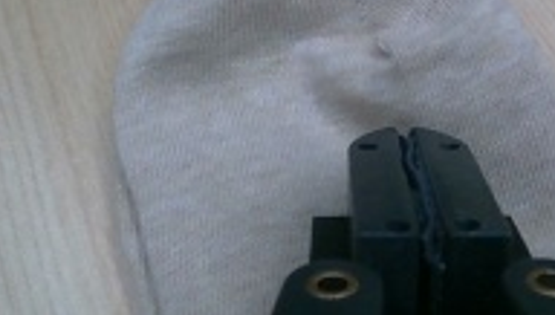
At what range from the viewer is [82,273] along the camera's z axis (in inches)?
4.53

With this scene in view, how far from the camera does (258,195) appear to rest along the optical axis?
0.320ft

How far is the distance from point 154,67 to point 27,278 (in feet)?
0.142

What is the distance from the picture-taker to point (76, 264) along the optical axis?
0.380 ft

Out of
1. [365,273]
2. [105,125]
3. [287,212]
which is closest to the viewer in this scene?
[365,273]

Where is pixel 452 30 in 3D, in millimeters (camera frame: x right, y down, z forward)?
(29, -21, 101)

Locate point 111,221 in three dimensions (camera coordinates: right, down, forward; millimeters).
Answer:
(-30, 11, 119)

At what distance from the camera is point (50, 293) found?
0.374 ft

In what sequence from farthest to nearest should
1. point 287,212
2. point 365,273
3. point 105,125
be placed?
point 105,125, point 287,212, point 365,273

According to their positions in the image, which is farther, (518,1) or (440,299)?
(518,1)

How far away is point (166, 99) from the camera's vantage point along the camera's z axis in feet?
0.355

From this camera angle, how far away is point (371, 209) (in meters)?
0.074

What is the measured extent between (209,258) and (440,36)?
0.051 meters

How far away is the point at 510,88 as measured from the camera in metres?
0.096

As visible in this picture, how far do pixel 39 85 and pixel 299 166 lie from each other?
0.212 ft

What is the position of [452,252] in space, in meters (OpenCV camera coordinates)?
(0.019, 0.010, 0.067)

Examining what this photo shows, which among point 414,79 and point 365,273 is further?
point 414,79

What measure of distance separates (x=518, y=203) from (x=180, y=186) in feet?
0.173

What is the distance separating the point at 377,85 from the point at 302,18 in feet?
0.059

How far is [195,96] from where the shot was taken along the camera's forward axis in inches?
4.23

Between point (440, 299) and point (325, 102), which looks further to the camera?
point (325, 102)

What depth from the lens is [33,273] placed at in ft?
0.380
